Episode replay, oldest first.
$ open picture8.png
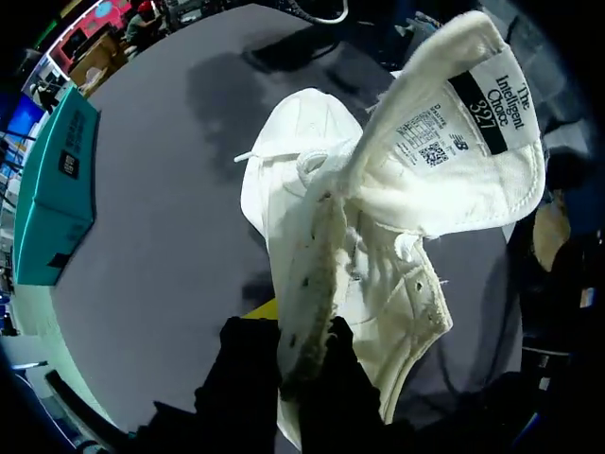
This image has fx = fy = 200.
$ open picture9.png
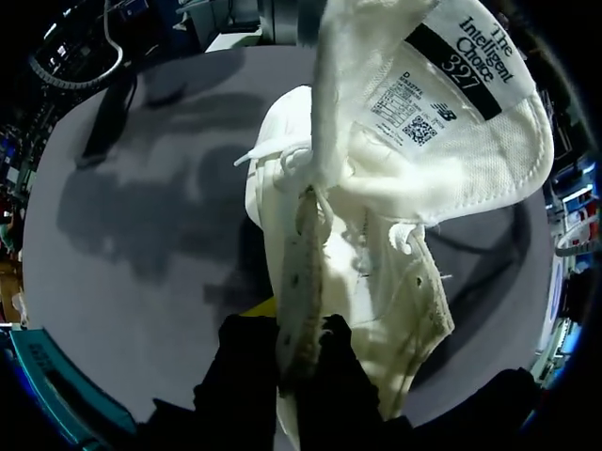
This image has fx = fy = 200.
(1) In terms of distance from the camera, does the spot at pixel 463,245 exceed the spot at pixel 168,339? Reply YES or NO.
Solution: YES
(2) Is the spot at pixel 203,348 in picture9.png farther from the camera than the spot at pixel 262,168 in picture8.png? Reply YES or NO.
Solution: NO
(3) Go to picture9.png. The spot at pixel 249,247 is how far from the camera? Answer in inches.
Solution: 6.6 inches
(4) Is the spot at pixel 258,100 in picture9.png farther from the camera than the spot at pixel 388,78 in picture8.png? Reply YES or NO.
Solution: NO
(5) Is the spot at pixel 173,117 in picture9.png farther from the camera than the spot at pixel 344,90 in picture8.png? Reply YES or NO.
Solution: NO
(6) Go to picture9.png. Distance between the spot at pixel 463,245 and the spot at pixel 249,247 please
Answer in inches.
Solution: 9.6 inches
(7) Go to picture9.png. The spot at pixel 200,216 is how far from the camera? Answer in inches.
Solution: 6.8 inches
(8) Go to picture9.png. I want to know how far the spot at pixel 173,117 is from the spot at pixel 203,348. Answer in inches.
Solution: 10.5 inches
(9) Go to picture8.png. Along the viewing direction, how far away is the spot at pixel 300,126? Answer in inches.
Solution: 8.7 inches
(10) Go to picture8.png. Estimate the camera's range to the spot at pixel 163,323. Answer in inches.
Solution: 7.5 inches
